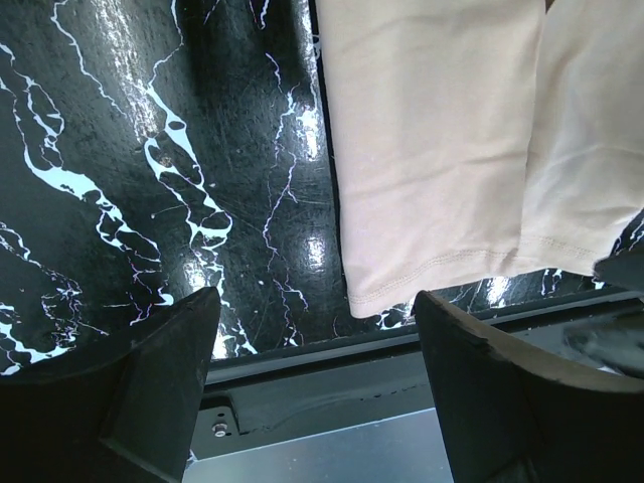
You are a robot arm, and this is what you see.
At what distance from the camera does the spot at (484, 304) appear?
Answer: 35.1 cm.
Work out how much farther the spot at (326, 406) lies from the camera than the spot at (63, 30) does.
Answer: 24.1 cm.
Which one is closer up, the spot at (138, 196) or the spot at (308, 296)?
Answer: The spot at (138, 196).
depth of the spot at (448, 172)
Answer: 24.8 cm.
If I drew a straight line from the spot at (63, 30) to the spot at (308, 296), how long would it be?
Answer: 20.8 cm.
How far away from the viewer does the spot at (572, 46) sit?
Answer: 21.1 cm.
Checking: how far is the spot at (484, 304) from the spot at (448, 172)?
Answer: 15.8 cm.
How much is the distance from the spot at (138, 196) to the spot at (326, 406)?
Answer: 28.7 cm.
